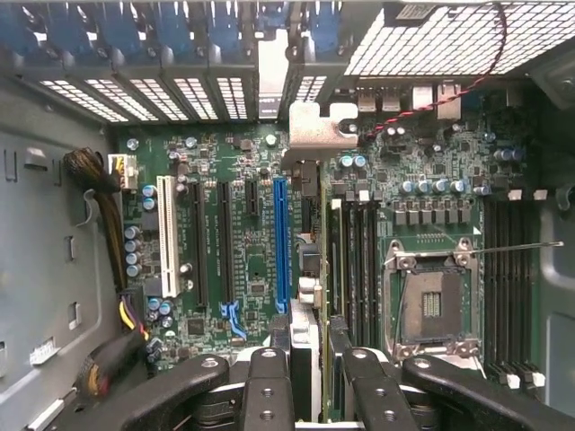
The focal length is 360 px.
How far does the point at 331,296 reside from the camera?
27.0 centimetres

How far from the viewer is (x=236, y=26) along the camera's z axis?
143 millimetres

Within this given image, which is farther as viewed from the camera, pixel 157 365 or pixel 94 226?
pixel 157 365

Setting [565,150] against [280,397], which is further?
[565,150]

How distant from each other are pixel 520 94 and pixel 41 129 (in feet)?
0.999

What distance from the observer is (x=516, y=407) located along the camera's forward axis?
0.260 ft

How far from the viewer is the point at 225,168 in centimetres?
26.3

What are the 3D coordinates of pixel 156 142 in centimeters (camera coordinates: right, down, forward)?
(-9.5, -5.7, 25.8)

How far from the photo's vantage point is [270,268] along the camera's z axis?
0.269 meters

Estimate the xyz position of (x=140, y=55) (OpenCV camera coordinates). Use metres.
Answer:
(-0.062, -0.070, 0.150)

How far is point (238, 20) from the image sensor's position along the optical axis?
5.73 inches

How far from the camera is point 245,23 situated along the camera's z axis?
149 mm

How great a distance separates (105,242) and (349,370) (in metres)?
0.206

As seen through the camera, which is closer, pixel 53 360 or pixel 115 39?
pixel 115 39

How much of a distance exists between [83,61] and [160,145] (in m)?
0.111

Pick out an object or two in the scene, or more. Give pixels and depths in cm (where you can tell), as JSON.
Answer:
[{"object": "gpu", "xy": [307, 304]}, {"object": "motherboard", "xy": [247, 269], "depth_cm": 26.7}]

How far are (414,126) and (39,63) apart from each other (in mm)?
236

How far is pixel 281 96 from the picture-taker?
0.670ft
